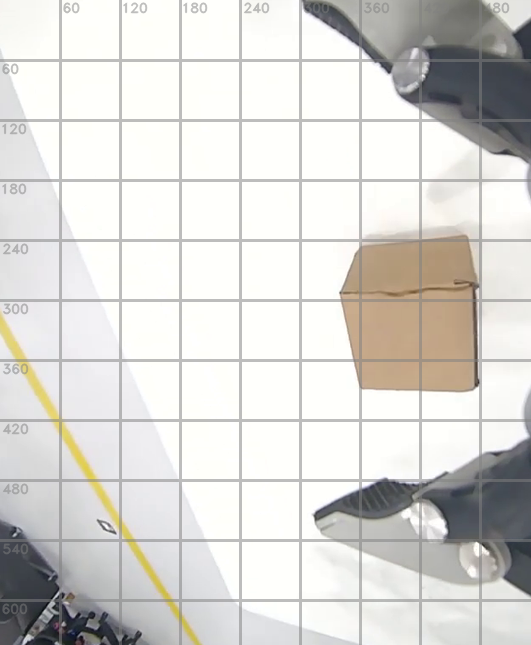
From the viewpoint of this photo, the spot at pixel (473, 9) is 7.0 cm away.
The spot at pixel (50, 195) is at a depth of 130.7 cm.
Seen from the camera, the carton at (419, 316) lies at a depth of 25.6 cm.
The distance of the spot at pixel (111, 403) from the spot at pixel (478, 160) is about 181.6 cm.
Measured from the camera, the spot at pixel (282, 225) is 34.8 cm away.
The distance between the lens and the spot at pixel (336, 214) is 32.4 cm.
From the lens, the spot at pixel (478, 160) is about 26.1 cm away.
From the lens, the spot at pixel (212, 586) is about 234.9 cm away.
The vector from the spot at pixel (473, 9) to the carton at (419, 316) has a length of 20.4 cm.
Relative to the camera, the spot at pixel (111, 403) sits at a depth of 181.5 cm.
